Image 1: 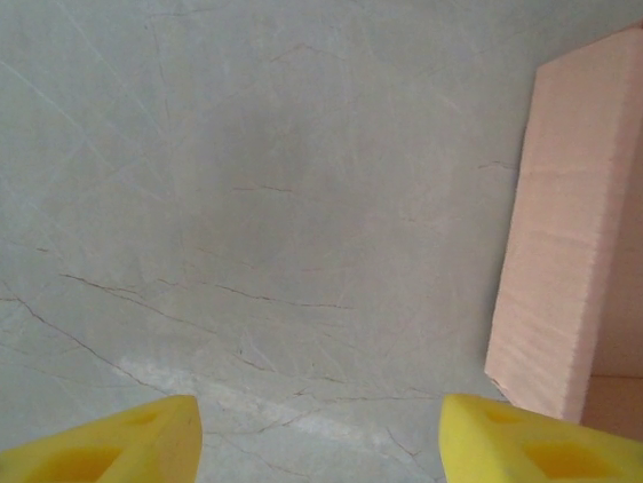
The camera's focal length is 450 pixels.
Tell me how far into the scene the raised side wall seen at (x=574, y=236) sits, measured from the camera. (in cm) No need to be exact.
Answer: 11
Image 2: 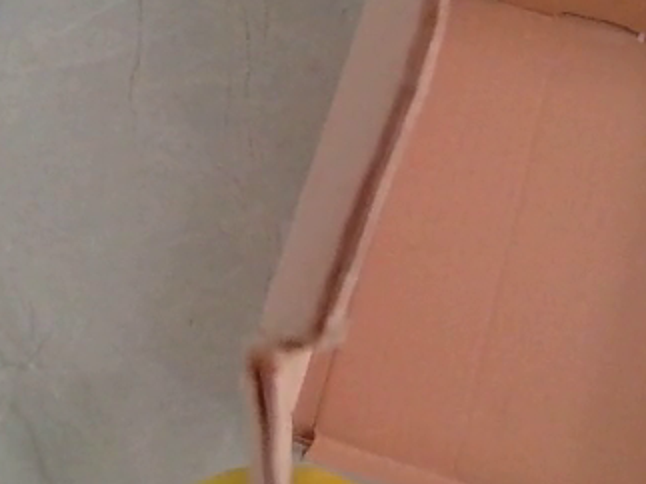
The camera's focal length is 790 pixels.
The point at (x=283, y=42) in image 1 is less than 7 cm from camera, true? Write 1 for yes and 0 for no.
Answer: 0
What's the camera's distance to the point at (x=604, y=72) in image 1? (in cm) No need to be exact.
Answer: 11
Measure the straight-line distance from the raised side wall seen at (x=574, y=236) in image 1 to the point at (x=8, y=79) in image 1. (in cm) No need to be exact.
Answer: 15
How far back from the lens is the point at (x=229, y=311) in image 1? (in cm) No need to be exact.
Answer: 14
